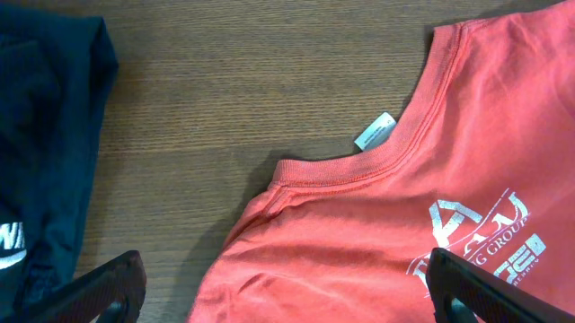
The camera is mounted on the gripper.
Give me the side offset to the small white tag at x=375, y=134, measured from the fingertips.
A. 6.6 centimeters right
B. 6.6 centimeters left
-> A
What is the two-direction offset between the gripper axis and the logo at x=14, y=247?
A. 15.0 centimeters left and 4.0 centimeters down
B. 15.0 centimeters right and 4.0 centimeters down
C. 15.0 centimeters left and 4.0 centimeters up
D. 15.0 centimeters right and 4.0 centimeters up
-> A
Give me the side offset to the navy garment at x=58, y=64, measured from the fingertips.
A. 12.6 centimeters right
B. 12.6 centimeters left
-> B
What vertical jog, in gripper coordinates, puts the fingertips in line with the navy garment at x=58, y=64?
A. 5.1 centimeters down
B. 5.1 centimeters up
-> B
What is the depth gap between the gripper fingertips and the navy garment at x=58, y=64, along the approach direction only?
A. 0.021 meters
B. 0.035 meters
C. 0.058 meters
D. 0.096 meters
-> D
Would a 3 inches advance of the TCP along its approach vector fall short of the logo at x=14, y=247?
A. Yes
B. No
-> B
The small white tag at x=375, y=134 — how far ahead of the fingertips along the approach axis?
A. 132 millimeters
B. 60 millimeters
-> A
